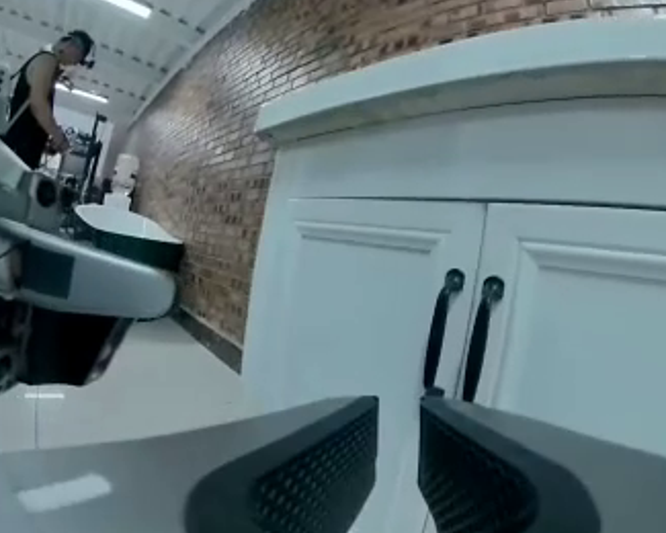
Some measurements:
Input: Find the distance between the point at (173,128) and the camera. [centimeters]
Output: 304.7 cm
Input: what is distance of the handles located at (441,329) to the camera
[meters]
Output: 0.251 m
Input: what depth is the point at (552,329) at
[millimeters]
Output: 192 mm
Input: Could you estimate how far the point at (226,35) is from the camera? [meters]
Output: 2.390 m
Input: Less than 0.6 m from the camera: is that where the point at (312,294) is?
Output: yes
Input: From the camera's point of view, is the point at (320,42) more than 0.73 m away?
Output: yes
